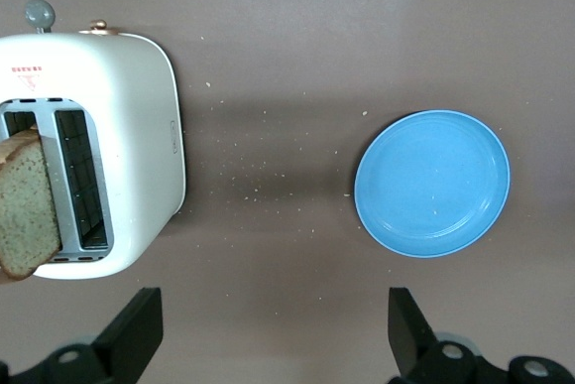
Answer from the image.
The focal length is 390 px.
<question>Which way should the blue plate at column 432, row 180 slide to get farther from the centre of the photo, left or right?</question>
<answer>Right</answer>
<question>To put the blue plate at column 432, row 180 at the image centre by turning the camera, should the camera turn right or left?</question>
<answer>Right</answer>
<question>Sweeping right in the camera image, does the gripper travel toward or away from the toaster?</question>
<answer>Away from</answer>
